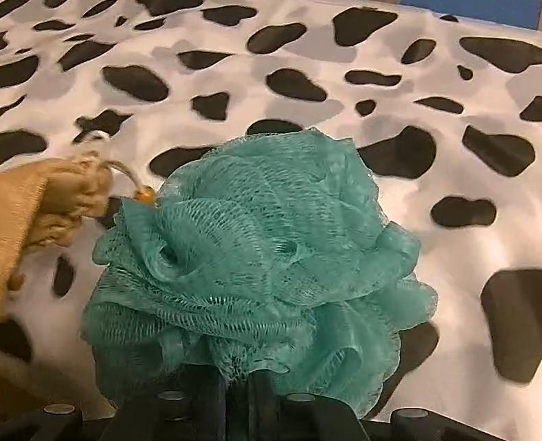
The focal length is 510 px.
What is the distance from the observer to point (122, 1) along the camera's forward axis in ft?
2.31

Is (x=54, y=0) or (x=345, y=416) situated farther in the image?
(x=54, y=0)

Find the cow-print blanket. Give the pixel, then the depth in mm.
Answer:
(517, 157), 421 mm

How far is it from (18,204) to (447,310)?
0.26 m

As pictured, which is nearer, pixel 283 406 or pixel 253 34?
pixel 283 406

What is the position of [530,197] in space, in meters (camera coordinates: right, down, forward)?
(0.210, -0.021, 0.382)

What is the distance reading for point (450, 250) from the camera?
34.7 cm

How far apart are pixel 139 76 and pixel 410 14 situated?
346 mm

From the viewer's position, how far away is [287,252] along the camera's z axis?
0.445 feet

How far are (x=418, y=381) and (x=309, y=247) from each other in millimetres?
180

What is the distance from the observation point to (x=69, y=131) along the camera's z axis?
461 millimetres

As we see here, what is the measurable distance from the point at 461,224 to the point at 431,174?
67mm

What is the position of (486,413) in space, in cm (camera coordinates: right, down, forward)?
(12.3, 10.6, 26.0)

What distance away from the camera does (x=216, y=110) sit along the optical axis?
49.0 cm

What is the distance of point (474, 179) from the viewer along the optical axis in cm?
39.9

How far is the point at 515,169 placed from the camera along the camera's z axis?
40.8cm

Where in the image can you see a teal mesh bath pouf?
(261, 268)

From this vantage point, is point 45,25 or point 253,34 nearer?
point 253,34

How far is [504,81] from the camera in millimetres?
508
